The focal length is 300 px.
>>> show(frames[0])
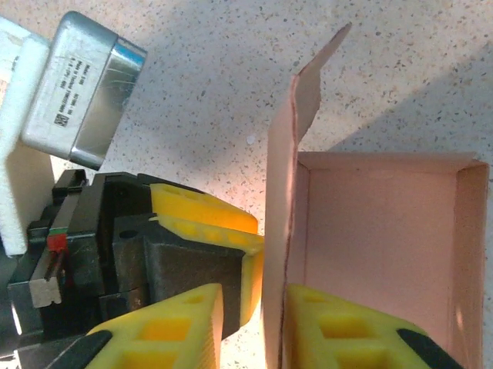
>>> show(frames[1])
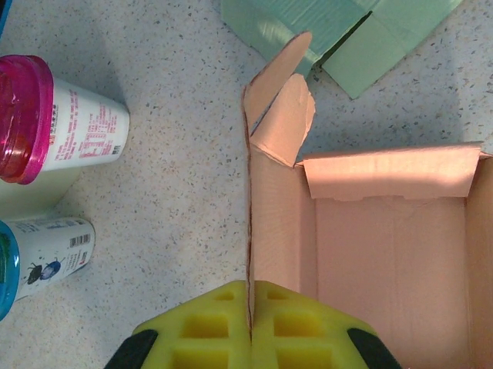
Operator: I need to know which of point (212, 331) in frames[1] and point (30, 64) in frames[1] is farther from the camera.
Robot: point (30, 64) in frames[1]
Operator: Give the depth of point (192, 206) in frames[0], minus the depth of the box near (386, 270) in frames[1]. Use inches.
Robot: -2.0
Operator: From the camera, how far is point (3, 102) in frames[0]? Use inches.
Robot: 3.5
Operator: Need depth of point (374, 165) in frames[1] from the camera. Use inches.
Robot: 7.1
